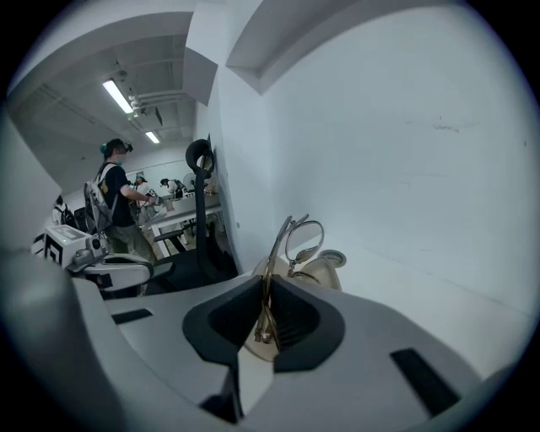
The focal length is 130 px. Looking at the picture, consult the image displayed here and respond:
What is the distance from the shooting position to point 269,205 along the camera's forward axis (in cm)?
61.5

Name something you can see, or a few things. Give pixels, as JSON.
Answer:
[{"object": "glasses", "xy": [303, 240]}]

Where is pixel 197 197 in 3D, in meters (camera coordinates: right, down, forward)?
(-0.289, -0.060, 0.471)

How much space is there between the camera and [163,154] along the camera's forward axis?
369.4 cm

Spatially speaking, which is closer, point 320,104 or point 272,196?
point 320,104

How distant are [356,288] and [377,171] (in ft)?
0.786

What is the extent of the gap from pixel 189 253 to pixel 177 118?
4.117 meters

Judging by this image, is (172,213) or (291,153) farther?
(172,213)

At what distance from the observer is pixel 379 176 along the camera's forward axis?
0.705 ft

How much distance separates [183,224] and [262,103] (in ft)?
8.813

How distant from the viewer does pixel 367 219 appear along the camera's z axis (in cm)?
26.0

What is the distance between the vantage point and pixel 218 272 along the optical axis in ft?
2.042

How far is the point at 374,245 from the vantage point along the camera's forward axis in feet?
0.831

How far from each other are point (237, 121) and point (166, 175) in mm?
5293

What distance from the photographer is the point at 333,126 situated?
268mm

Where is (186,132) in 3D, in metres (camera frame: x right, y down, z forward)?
(-2.851, -2.758, 3.500)

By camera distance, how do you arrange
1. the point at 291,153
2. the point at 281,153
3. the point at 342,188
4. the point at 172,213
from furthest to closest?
the point at 172,213 → the point at 281,153 → the point at 291,153 → the point at 342,188

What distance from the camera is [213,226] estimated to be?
743 millimetres
